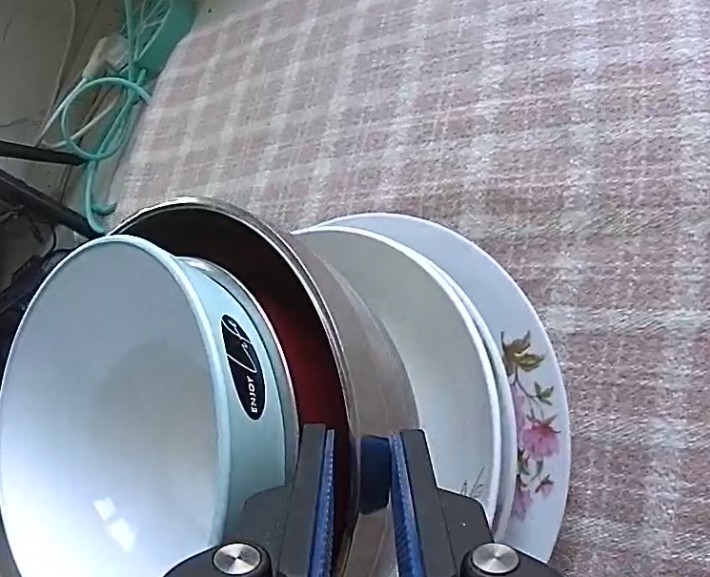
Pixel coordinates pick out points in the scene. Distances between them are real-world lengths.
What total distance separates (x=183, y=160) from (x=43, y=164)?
28.0 cm

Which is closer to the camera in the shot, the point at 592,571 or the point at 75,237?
the point at 592,571

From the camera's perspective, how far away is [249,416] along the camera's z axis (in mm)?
118

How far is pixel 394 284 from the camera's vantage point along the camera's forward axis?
20.9cm

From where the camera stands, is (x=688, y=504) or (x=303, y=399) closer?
(x=303, y=399)

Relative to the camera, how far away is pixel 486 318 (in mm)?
209

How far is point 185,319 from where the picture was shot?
0.499 ft

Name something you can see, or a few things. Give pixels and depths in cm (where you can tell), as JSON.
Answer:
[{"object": "steel bowl", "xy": [378, 360]}, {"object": "flowered plate", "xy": [540, 427], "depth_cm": 18.6}]

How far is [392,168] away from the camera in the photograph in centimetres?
28.9

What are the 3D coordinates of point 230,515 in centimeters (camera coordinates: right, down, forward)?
(-2.5, 4.5, 10.9)

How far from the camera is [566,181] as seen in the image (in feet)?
0.755

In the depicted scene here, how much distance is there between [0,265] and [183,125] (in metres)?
0.423

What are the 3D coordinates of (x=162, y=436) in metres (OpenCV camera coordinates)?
(-0.056, 0.043, 0.163)

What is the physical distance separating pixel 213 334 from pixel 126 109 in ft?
1.648

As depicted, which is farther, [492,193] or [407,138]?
[407,138]

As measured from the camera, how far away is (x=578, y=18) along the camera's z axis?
9.70 inches

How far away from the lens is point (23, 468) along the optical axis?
162 millimetres

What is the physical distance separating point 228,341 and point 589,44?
21.6cm
